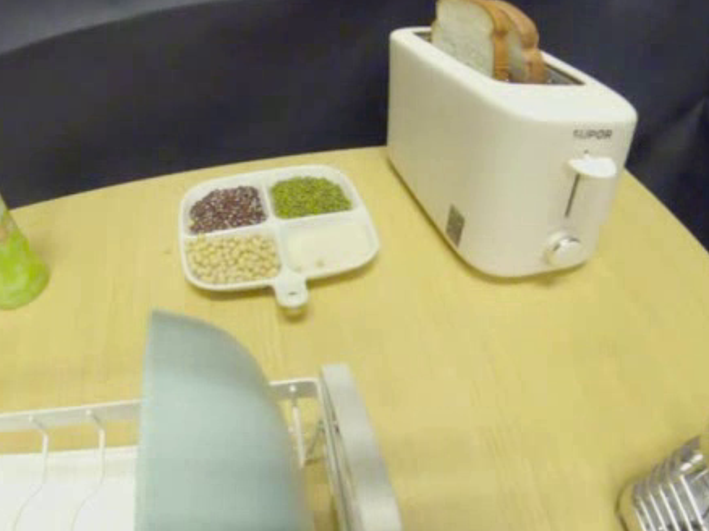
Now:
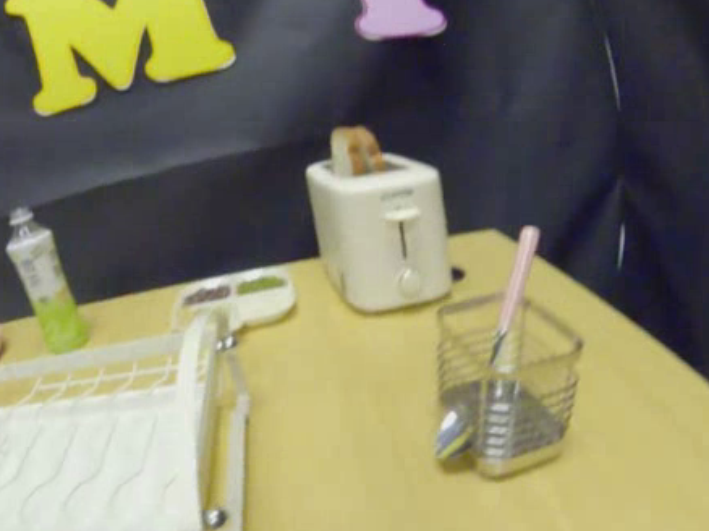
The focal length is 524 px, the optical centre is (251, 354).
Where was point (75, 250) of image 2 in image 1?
[11, 132]
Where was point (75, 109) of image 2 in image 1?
out of view
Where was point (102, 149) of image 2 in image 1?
out of view
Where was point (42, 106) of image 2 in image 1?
out of view
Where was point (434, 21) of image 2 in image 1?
out of view
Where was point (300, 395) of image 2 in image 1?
[429, 454]
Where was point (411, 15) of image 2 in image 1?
out of view
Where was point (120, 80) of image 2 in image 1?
out of view
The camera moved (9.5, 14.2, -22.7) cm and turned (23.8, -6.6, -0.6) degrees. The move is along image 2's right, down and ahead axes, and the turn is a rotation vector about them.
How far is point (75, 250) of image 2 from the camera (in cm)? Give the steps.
Same point in image 1: (11, 132)
Lens distortion: too large to triangulate
Depth by eye ≈ 84.8 cm
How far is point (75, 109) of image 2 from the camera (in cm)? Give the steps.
Same point in image 1: out of view, so can't triangulate
Depth by eye ≈ 73.4 cm
